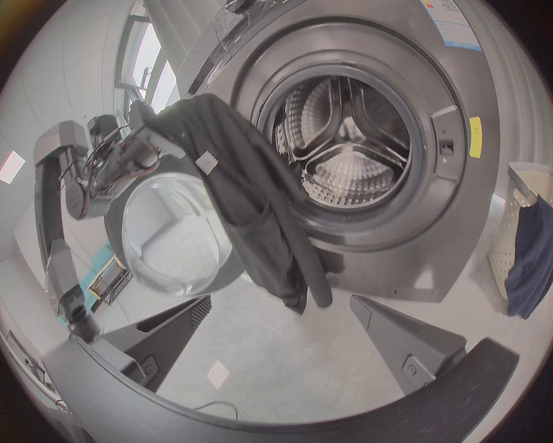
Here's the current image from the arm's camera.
Q: Is the surface at 306,212 or the surface at 288,313 the nearer one?
A: The surface at 306,212
Q: Find the distance between the surface at 320,355 and the camera.
A: ~34.8 cm
Q: Tell me if the surface at 328,348 is nearer to the camera than 79 cm. Reply YES or NO.
A: YES
Q: Is the surface at 312,171 farther from the camera than the surface at 342,106? Reply YES or NO.
A: YES
Q: How far apart, point to point, are the surface at 288,313 and the surface at 306,212?
A: ~40.3 cm
Q: What's the range from the camera to the surface at 314,155?
A: ~54.3 cm
Q: how far away is the surface at 320,355 from the surface at 342,106
A: ~75.8 cm
